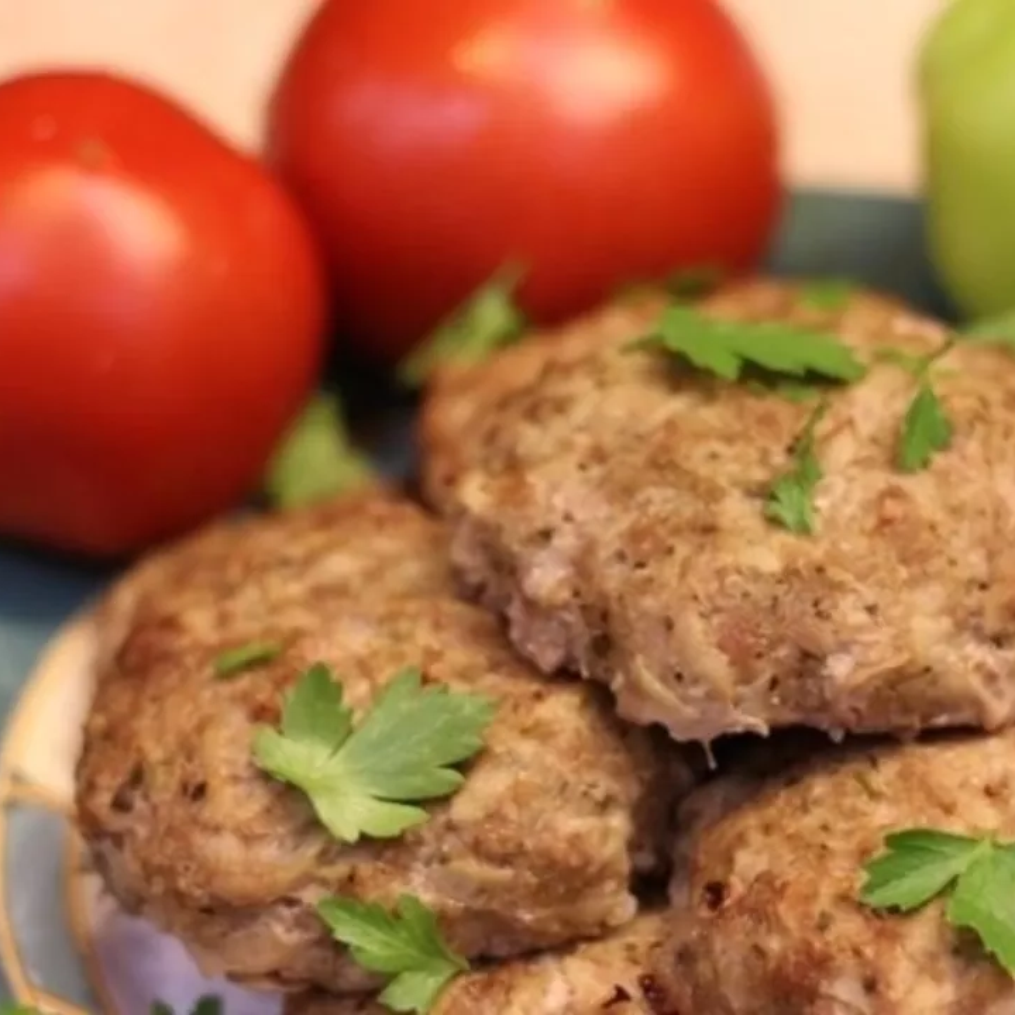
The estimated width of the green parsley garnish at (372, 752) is 26mm.
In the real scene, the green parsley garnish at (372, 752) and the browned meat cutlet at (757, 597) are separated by 49mm, point to point.
